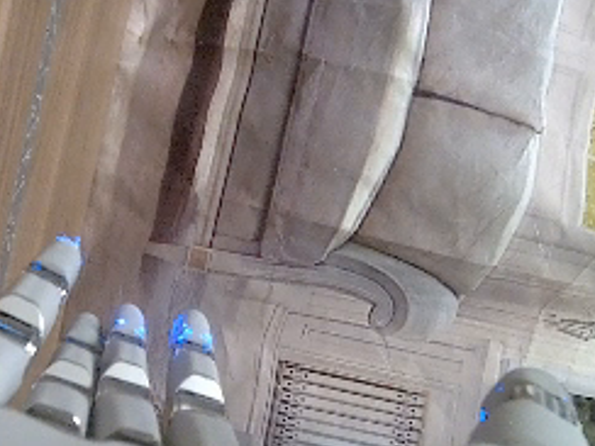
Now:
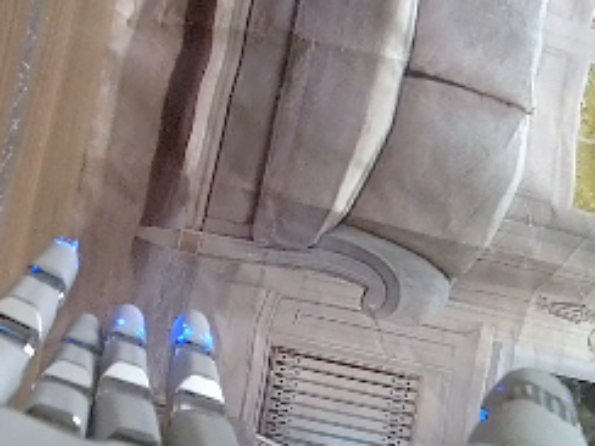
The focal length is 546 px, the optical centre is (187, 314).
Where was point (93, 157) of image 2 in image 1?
[104, 173]
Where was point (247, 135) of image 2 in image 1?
[256, 153]
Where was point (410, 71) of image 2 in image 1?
[419, 91]
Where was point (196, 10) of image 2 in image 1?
[206, 29]
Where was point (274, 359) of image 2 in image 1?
[281, 373]
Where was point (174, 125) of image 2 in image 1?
[184, 143]
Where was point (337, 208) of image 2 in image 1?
[345, 226]
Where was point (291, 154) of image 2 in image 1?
[299, 173]
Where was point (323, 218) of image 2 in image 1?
[330, 235]
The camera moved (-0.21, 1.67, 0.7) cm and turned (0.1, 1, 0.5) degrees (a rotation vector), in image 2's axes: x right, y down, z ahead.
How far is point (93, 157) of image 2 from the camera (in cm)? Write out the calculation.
Same point in image 1: (104, 173)
Lens distortion: small, but non-square pixels can throw off triangulation
Depth ≈ 59.8 cm
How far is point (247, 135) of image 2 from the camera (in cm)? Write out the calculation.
Same point in image 1: (256, 153)
Lens distortion: small, but non-square pixels can throw off triangulation
Depth ≈ 56.4 cm
